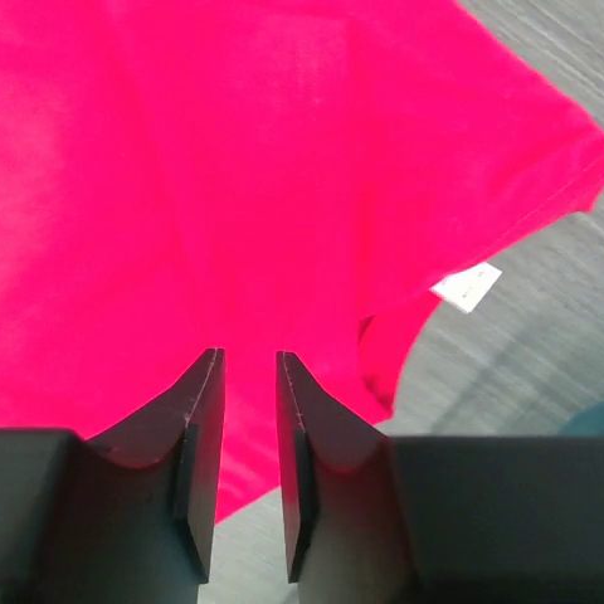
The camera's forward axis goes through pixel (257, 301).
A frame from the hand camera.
**Tell me where the small white neck label is, measured from the fingertips: x, y, z in cm, camera axes x right, y down, z forward.**
(10.2, -2.4, 8.8)

